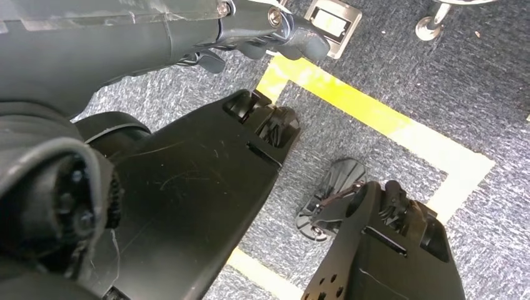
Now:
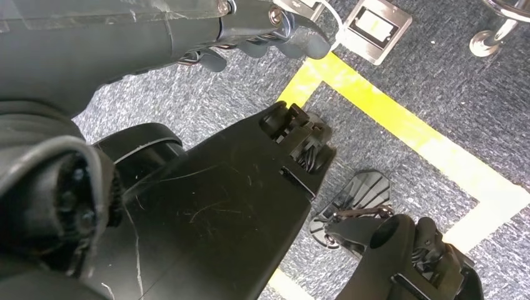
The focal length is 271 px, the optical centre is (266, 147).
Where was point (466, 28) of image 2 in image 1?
[410, 16]
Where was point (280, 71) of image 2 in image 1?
[248, 75]
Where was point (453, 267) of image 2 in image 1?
[416, 216]
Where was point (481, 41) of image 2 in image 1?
[424, 26]
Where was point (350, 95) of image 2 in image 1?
[316, 89]
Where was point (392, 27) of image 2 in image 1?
[345, 22]
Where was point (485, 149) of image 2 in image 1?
[445, 124]
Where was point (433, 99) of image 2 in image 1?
[392, 84]
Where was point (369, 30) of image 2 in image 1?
[325, 28]
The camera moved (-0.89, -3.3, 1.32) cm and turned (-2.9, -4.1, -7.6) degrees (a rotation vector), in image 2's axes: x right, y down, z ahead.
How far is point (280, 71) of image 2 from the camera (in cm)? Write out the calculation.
Same point in image 1: (248, 75)
Lens distortion: small
Corrected for the turn = (248, 75) rotated by (2.9, 4.1, 7.6) degrees = (278, 60)
Disparity in y = 60 - 71 = -11 px
Pixels from centre = 60 - 147 = -87 px
Depth = (focal length * move down - pixels from centre * move ahead) / disparity = (271 * (-3.3) - (-87) * 1.32) / (-11) = (-894.3 - (-114.84)) / (-11) = -779.46 / (-11) = 70.9 cm
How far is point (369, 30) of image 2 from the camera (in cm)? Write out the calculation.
Same point in image 1: (325, 28)
Lens distortion: small
Corrected for the turn = (325, 28) rotated by (2.9, 4.1, 7.6) degrees = (364, 19)
Disparity in y = 19 - 30 = -11 px
Pixels from centre = 19 - 147 = -128 px
Depth = (focal length * move down - pixels from centre * move ahead) / disparity = (271 * (-3.3) - (-128) * 1.32) / (-11) = (-894.3 - (-168.96)) / (-11) = -725.34 / (-11) = 65.9 cm
